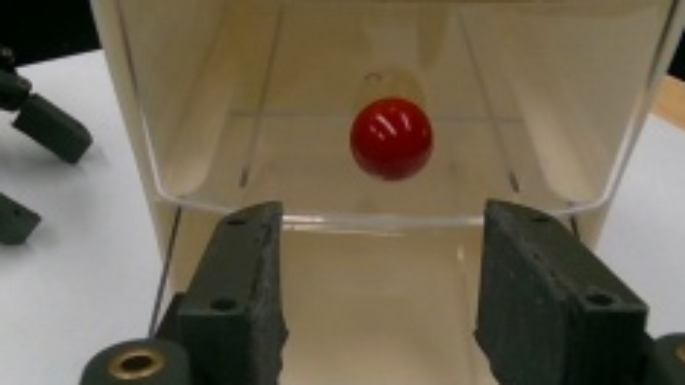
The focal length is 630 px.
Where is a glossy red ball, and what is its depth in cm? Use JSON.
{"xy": [392, 129], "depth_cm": 13.1}
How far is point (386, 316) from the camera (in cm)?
25.1
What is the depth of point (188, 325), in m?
0.071
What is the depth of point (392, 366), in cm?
23.4
